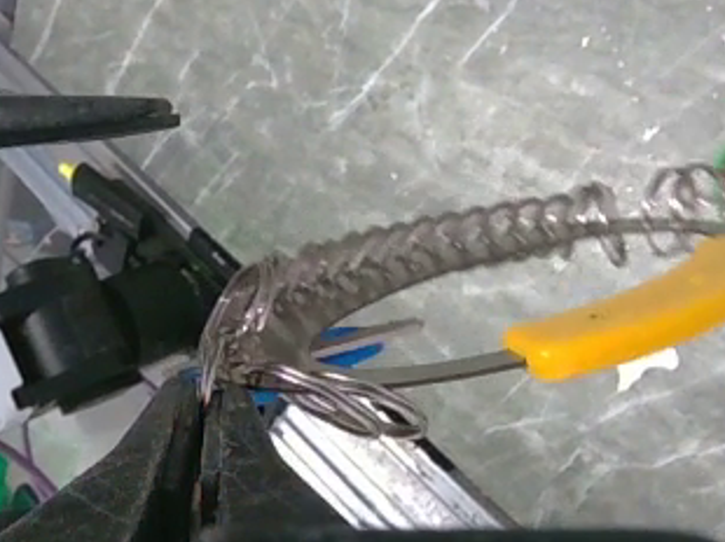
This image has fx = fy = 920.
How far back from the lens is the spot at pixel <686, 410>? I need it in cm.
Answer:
41.4 cm
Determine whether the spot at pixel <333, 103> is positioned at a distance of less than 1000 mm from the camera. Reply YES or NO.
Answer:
YES
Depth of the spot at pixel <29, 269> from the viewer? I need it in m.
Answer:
0.510 m
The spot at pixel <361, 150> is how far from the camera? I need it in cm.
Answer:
49.1 cm
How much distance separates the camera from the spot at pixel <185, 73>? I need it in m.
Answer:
0.565 m
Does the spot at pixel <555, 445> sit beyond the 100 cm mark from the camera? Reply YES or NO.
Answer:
NO
